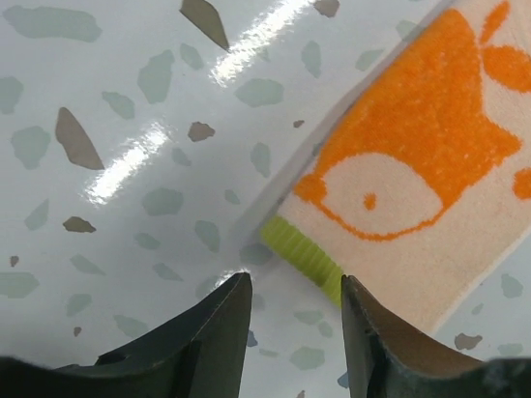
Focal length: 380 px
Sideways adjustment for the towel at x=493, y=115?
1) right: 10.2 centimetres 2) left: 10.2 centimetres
1) right: 10.2 centimetres
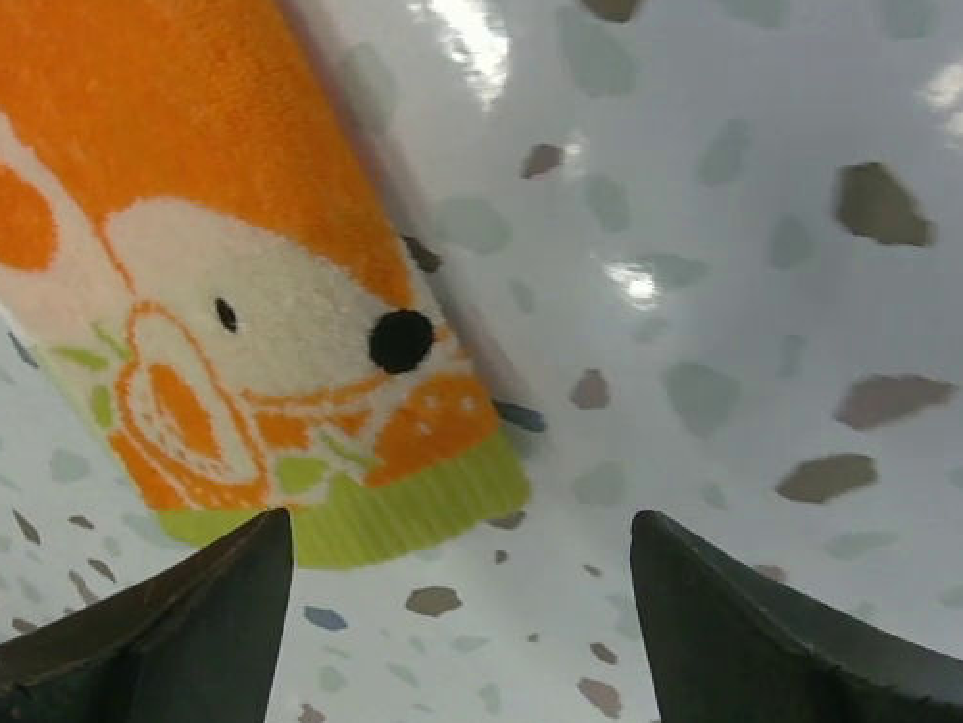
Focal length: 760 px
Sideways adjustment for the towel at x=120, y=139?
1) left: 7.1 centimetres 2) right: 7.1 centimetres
1) left: 7.1 centimetres
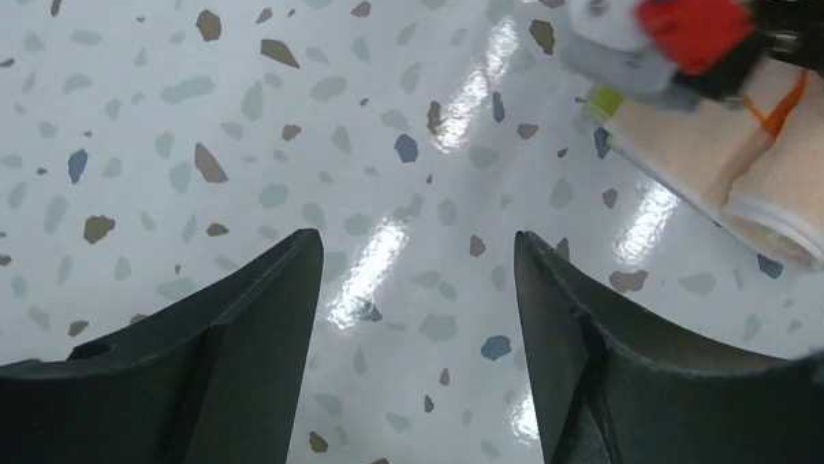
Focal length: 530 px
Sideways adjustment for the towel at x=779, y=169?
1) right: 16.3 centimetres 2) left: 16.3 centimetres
1) right: 16.3 centimetres
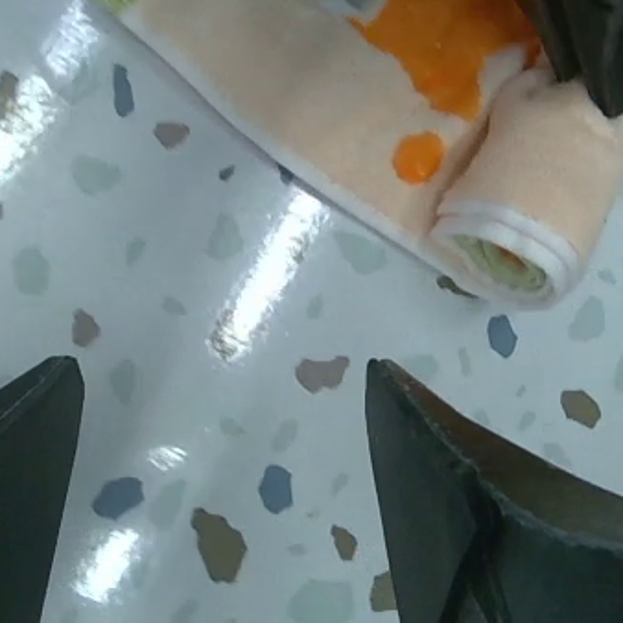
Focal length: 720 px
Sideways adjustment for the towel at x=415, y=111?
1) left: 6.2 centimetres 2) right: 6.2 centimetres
2) right: 6.2 centimetres
